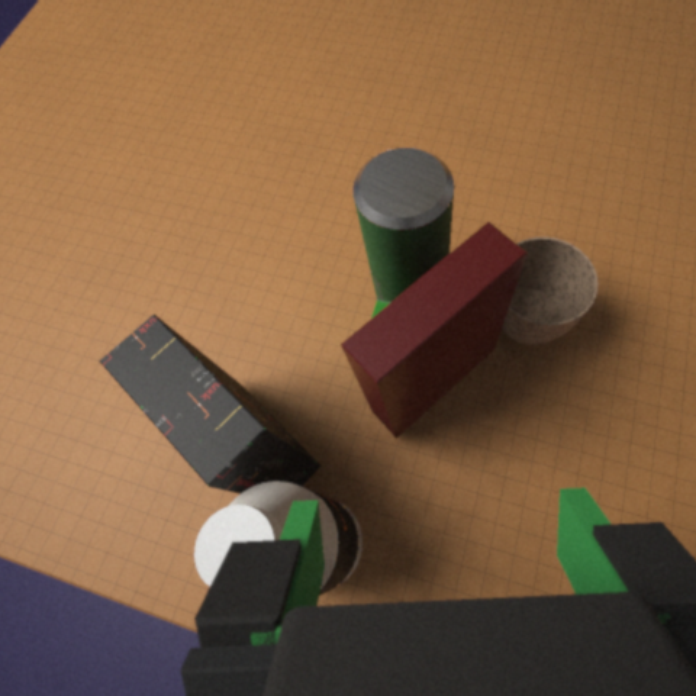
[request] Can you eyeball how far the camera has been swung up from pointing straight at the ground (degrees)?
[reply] 24
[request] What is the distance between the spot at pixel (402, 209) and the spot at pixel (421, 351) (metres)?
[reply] 0.073
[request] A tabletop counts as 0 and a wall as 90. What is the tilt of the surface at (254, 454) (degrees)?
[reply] 90
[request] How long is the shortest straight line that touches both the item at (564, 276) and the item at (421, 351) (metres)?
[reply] 0.004
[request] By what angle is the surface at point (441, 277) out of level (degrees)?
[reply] 0
